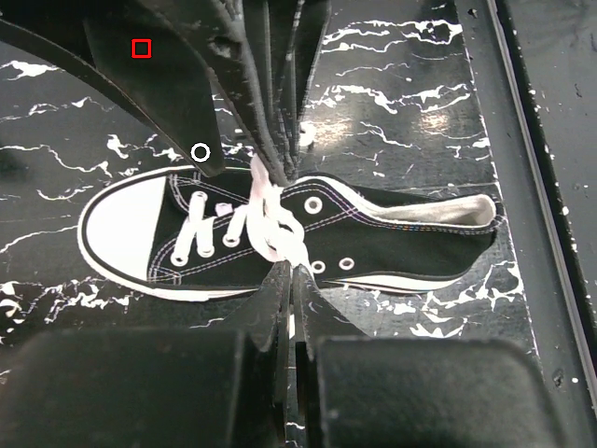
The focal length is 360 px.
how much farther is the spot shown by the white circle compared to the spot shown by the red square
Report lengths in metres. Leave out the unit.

0.047

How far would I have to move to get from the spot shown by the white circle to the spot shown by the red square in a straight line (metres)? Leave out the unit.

0.055

